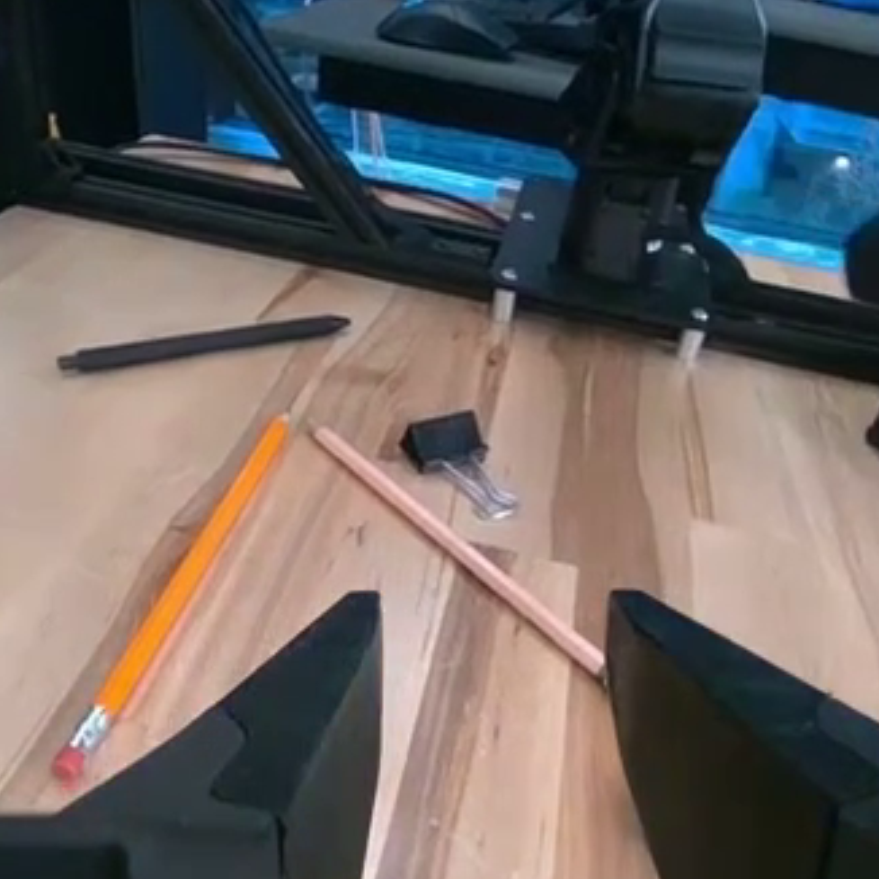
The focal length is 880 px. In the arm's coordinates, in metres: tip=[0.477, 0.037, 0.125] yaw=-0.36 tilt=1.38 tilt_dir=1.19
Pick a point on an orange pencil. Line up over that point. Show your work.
Orange pencil: pixel (187, 575)
Where the gripper would land: below the image
Gap right in the image ≈ -0.074 m
Gap up in the image ≈ 0.143 m
Image right, in the arm's axes = (cos(yaw), sin(yaw)) = (cos(-0.36), sin(-0.36)) = (0.936, -0.352)
Image up, in the arm's axes = (-sin(yaw), cos(yaw)) = (0.352, 0.936)
Move = gap right * image right + gap up * image up = -0.074 * (0.936, -0.352) + 0.143 * (0.352, 0.936) = (-0.019, 0.160) m
Goal = tip + move = (0.477, 0.037) + (-0.019, 0.160) = (0.458, 0.197) m
Length of the move = sqrt((-0.019)^2 + 0.160^2) = 0.161 m
Already lined up (within 0.02 m)? 0.161 >= 0.02, so no
